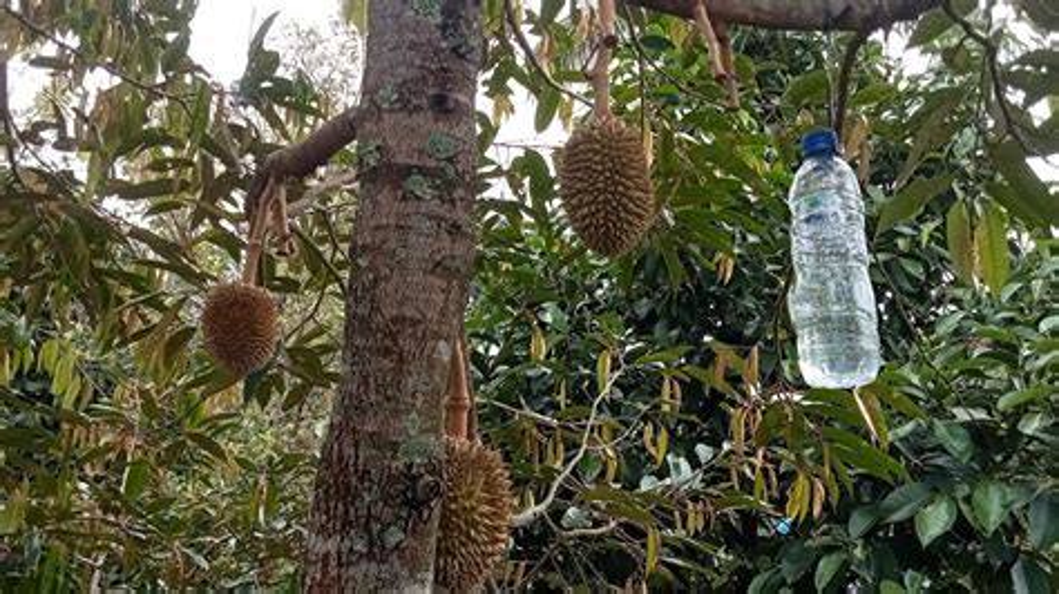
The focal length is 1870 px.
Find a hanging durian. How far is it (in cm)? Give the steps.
Location: (242, 309)
Endpoints: (233, 374), (271, 181)
Span in the image = √((271 − 233)² + (374 − 181)²) = 197 px
True span ≈ 28.9 cm
Depth = focal length × true span / span in the image = 1870 × 28.9 / 197 = 274.3 cm
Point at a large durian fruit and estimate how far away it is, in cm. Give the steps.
Location: (606, 186)
Endpoints: (597, 117), (615, 255)
Span in the image = √((615 − 597)² + (255 − 117)²) = 139 px
True span ≈ 19.0 cm
Depth = focal length × true span / span in the image = 1870 × 19.0 / 139 = 255.6 cm
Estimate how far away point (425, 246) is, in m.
1.955
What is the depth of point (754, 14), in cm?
214.8
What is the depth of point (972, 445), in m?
3.351
